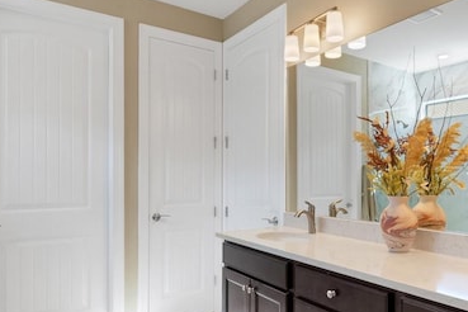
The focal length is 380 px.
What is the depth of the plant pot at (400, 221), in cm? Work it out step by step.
Endpoints: (398, 196), (398, 253)
Actual span ≈ 25.1 cm
Apparent span = 253 − 196 = 57 px
Distance from the camera = focal length × actual span ÷ apparent span = 380 × 25.1 ÷ 57 = 167.3 cm
